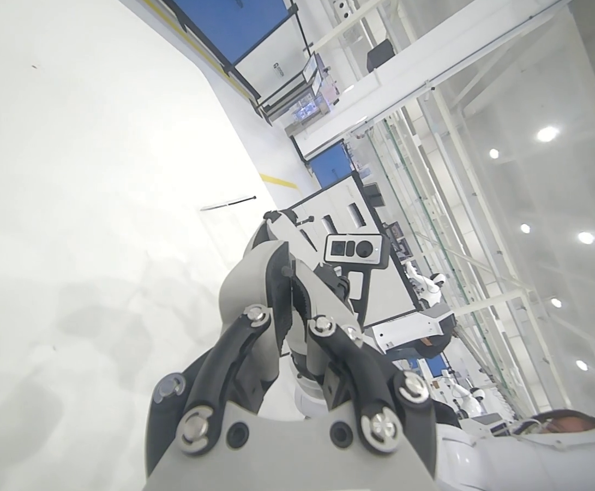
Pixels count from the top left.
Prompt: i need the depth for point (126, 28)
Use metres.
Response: 0.354 metres

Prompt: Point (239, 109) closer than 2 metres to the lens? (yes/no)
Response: no

